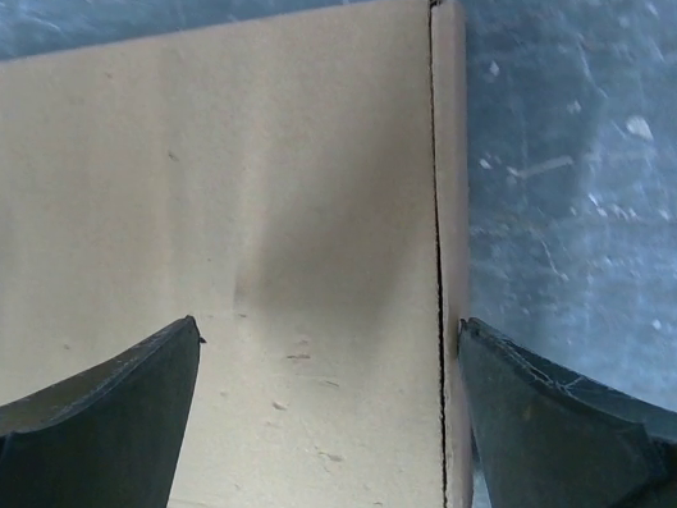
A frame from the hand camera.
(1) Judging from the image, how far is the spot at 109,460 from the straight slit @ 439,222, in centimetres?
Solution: 9.5 centimetres
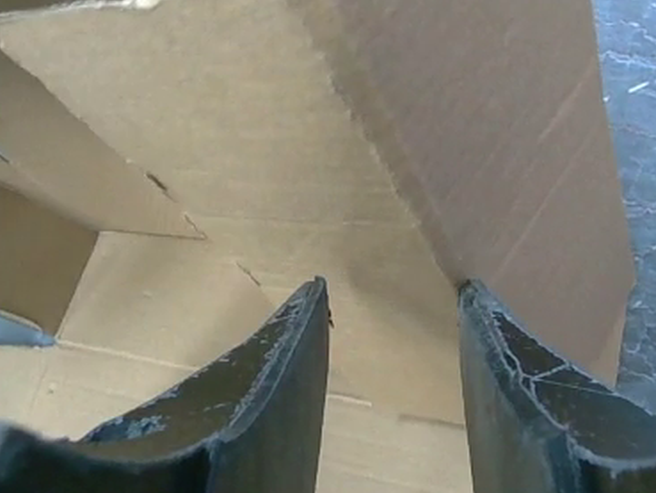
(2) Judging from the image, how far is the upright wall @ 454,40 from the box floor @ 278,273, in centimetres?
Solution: 8.4 centimetres
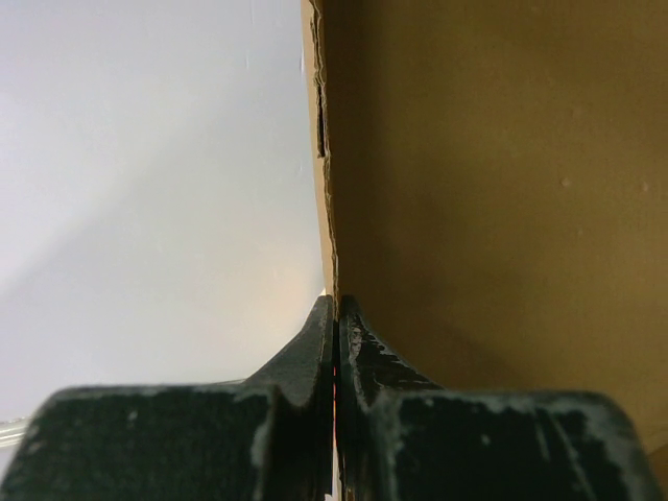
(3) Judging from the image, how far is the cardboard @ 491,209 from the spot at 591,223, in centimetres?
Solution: 5.0 centimetres
